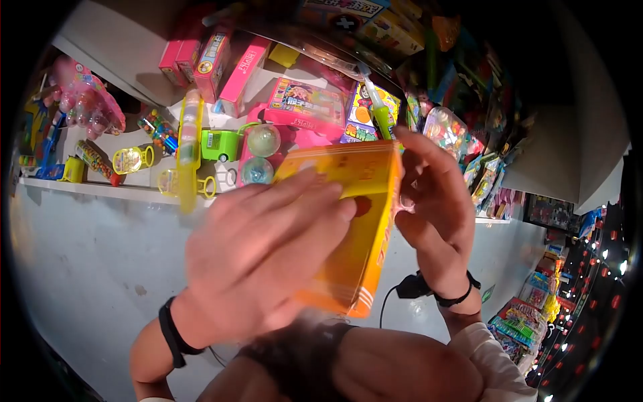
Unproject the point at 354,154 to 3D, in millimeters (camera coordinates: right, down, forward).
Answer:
(21, -32, 136)

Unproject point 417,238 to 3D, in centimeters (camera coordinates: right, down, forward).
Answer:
(6.2, 2.4, 12.6)

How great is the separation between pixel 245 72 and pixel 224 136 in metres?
0.09

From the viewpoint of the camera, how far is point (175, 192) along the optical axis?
233 millimetres

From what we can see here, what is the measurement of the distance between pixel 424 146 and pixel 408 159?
0.134 ft

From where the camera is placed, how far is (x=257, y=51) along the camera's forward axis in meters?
0.20

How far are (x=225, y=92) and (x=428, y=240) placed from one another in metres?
0.25

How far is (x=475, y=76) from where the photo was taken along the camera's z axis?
0.30 meters

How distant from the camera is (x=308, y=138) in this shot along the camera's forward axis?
0.979ft

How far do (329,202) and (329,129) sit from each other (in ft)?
0.63

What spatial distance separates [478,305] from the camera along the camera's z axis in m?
0.25

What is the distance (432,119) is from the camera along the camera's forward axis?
0.975ft

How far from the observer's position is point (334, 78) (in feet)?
1.01

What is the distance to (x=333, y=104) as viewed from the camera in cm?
28.6

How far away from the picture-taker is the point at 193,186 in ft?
0.77

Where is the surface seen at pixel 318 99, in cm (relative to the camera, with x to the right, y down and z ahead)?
(-0.9, -15.1, 27.9)
